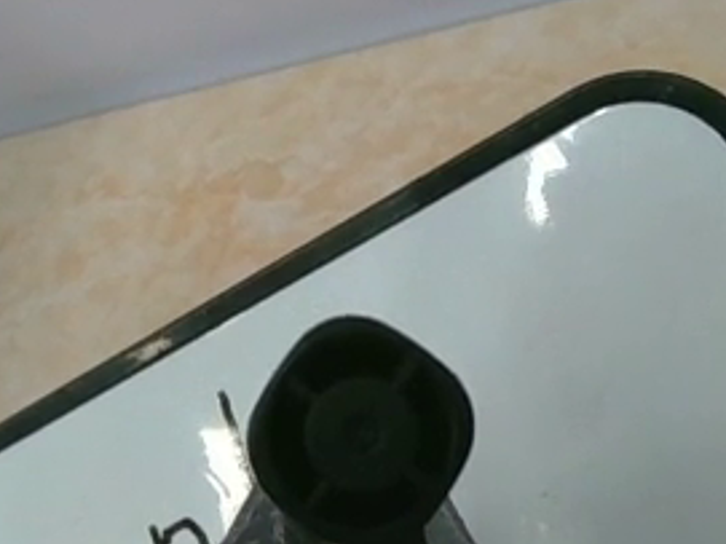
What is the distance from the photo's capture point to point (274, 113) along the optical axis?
602 mm

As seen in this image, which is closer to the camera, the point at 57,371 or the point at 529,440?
the point at 529,440

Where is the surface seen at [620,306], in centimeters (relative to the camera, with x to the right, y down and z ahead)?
(4.7, 0.6, 18.9)

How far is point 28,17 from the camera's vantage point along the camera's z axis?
25.60 inches

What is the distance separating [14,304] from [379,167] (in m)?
0.249

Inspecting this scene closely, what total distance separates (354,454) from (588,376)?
114 mm

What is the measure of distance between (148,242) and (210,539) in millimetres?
403

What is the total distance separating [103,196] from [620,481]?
503 millimetres

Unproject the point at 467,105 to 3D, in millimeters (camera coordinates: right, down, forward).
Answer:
(52, -82, 528)

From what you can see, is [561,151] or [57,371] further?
[57,371]

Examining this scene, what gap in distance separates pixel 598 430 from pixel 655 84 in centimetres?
6.3

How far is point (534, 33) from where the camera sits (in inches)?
20.88

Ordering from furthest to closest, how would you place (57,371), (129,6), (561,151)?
(129,6) > (57,371) > (561,151)

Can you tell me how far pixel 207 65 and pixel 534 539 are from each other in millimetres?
501

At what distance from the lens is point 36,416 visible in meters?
0.222

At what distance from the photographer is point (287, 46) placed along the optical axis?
2.044 feet

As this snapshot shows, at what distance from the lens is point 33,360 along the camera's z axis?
0.596 meters

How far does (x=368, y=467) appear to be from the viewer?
86 millimetres

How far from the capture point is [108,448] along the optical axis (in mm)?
217

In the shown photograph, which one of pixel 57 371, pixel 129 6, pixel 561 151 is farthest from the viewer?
pixel 129 6

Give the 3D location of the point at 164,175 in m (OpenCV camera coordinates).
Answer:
(-0.116, -0.056, 0.625)

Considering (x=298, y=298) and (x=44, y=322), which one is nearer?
(x=298, y=298)

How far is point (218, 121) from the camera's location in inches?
24.57
